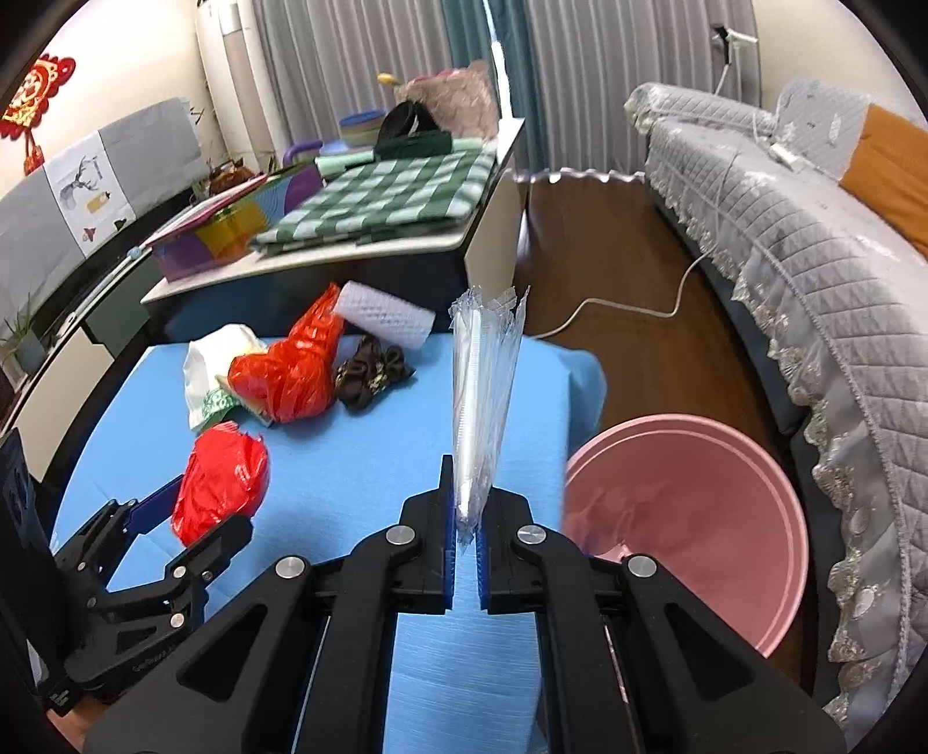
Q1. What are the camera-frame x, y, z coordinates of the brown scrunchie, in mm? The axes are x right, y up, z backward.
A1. (-78, 8, -296)

